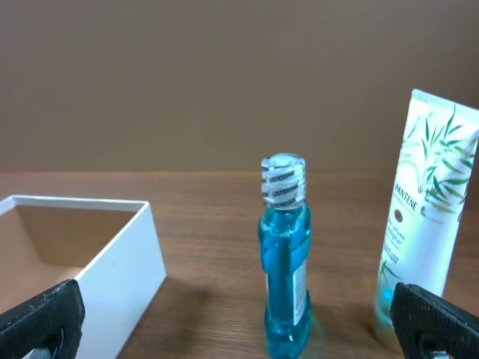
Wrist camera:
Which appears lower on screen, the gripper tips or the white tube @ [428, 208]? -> the gripper tips
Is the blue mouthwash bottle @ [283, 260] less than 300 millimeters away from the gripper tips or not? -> yes
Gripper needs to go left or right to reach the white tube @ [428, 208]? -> right
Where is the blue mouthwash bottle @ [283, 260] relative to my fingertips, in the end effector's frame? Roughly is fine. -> right by 1 inch, down by 3 inches, forward by 4 inches
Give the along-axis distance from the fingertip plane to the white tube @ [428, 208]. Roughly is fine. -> 4 inches
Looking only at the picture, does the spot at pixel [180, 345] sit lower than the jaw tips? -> yes
